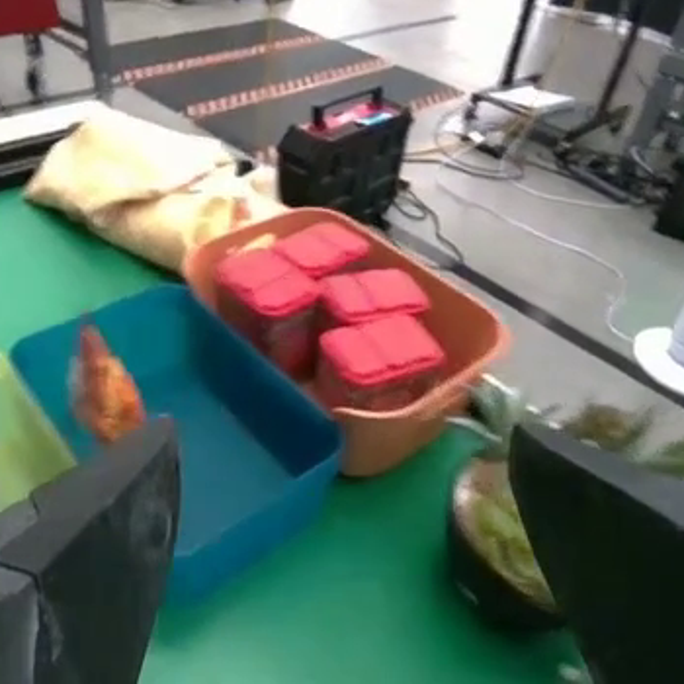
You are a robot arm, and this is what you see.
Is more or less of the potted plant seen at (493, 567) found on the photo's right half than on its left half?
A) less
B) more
B
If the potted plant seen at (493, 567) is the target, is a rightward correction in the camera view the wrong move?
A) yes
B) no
B
